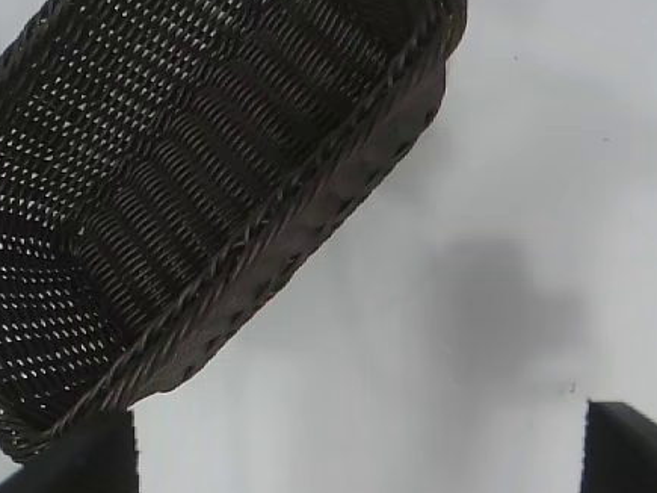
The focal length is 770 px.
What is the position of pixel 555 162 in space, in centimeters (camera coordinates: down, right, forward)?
(-3.8, 10.4, 35.4)

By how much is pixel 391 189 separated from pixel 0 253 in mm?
208

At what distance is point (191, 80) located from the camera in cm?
43.3

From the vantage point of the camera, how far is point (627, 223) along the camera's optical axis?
1.093ft

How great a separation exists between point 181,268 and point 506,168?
6.93 inches

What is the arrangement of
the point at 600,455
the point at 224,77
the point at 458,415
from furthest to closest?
the point at 224,77
the point at 458,415
the point at 600,455

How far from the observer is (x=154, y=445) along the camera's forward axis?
0.40 m

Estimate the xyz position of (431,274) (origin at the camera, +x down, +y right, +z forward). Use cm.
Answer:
(1.3, 4.8, 36.3)

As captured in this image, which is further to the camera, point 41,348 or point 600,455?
point 41,348

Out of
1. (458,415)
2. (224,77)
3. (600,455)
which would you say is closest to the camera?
(600,455)

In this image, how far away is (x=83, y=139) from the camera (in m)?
0.42

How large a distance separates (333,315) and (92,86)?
17.3 centimetres

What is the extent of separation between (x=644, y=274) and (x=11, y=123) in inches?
12.22

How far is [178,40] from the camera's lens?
41.8cm

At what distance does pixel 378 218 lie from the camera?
383 mm

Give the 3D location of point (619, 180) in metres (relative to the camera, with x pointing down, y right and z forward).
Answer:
(-0.029, 0.128, 0.340)

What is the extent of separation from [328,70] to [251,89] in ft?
0.15

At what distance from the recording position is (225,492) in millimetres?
377

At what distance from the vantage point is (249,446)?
378 mm

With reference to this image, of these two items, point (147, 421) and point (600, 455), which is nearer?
point (600, 455)

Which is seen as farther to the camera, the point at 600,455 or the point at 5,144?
the point at 5,144

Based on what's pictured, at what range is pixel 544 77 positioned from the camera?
0.37 m

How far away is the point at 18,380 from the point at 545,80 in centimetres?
28.2
